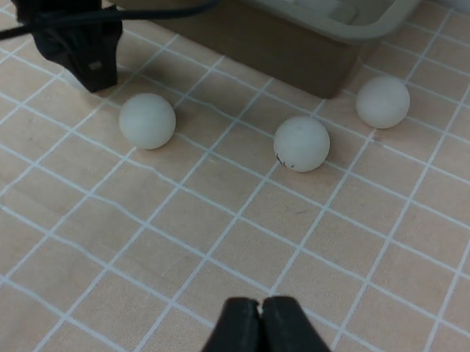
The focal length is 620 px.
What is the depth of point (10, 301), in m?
0.369
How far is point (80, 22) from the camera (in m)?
0.364
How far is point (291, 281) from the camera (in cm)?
38.9
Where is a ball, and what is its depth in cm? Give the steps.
Pixel: (301, 143)
Opposite edges: (274, 144), (330, 144)
Apparent span = 330 - 274 = 56 px
Physical span: about 3.9 cm
Distance = focal length * physical span / apparent span = 620 * 3.9 / 56 = 43.2 cm
